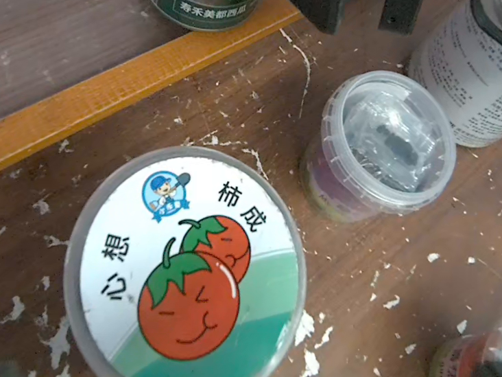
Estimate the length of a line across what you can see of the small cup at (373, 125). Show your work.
Real span ≈ 6.7 cm
Opposite edges: (366, 74), (385, 212)
Span in the image = √((385 - 366)² + (212 - 74)²) = 139 px
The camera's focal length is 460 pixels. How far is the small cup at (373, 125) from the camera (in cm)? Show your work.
Distance from the camera = focal length · real span / span in the image = 460 · 6.7 / 139 = 22.2 cm
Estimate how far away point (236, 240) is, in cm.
16.5
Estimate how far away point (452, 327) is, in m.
0.266
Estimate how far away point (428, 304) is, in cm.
26.8
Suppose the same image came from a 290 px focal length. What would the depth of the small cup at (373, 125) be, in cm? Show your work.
Distance from the camera = focal length · real span / span in the image = 290 · 6.7 / 139 = 14.0 cm
